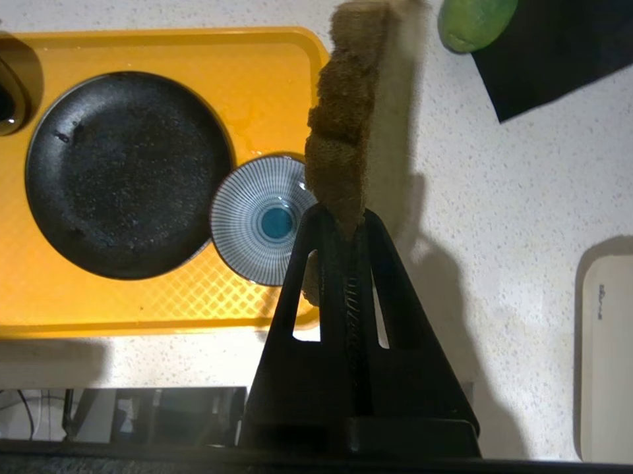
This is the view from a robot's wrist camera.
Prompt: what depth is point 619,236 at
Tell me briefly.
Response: Close to 46 cm.

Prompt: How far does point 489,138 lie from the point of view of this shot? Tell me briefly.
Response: Close to 45 cm.

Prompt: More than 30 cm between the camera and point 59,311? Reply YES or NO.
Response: YES

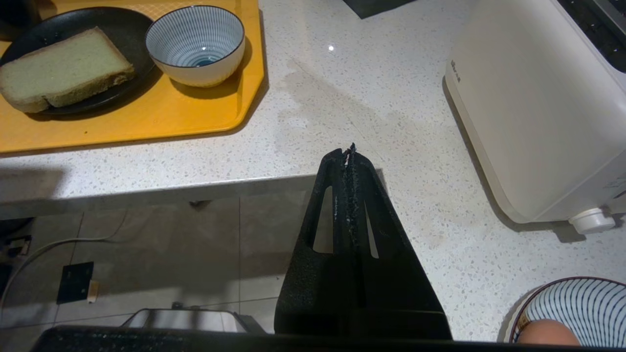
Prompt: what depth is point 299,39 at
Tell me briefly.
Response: Close to 47 cm.

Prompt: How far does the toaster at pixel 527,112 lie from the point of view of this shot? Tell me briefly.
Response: Close to 27 cm.

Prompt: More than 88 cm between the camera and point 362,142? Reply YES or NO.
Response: NO

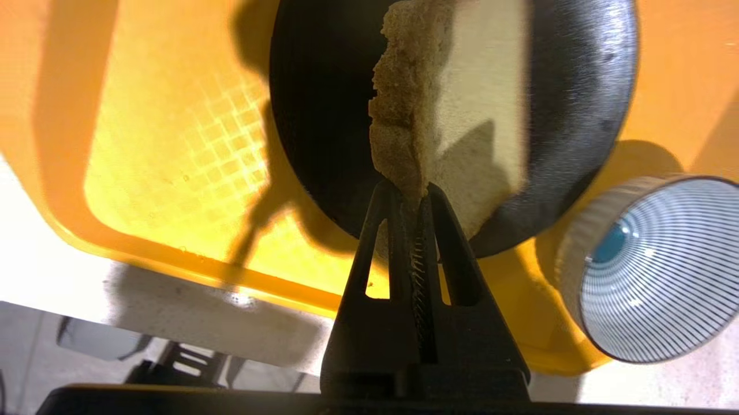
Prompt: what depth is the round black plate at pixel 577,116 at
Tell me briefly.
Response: Close to 22 cm.

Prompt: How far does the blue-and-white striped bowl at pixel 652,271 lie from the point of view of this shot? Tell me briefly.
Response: Close to 26 cm.

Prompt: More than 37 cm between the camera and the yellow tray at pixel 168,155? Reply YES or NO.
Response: NO

